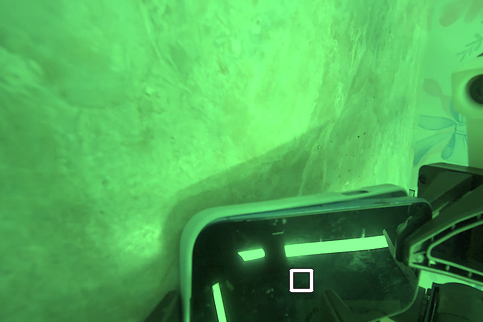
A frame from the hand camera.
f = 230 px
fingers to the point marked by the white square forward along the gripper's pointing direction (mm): 15
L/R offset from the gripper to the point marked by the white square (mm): 26 to the right
